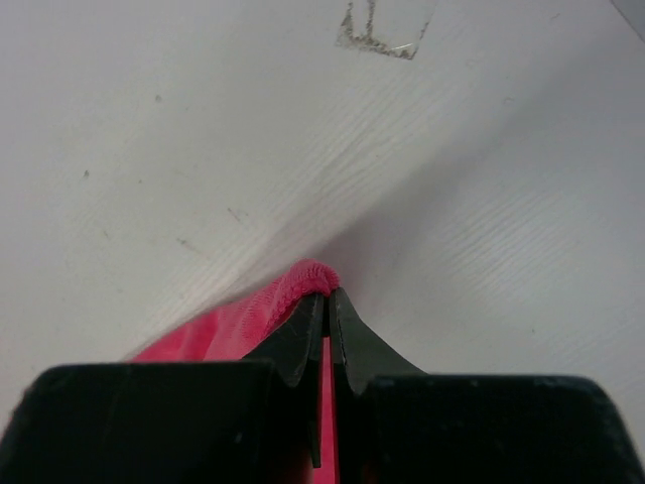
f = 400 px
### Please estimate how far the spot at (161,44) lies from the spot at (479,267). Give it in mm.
232 mm

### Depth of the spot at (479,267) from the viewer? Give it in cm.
23.2 cm

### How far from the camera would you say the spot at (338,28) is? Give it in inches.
8.5 in

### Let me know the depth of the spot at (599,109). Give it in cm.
20.2 cm

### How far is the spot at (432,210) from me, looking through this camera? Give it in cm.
23.0 cm

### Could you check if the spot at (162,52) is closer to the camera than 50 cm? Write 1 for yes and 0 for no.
1

